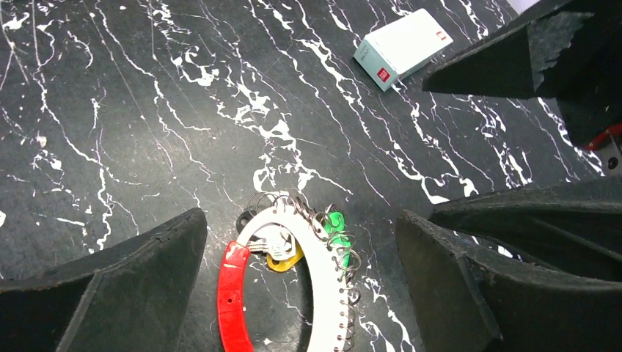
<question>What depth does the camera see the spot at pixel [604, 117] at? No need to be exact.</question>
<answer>It's 6 inches away.</answer>
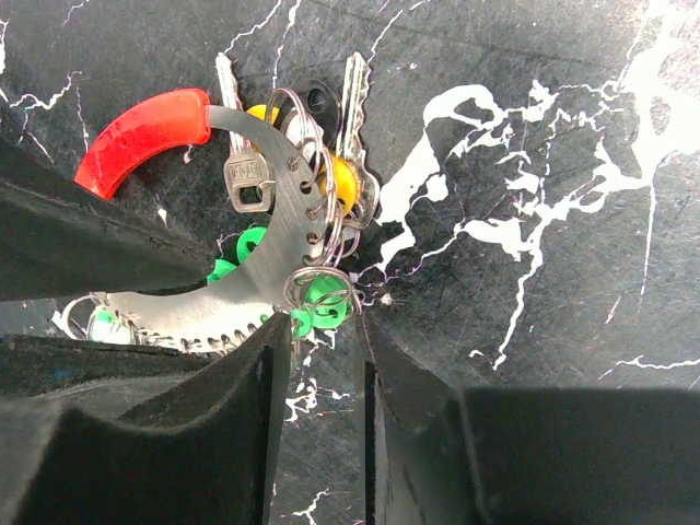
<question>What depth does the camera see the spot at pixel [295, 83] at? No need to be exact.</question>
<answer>It's 6 inches away.</answer>
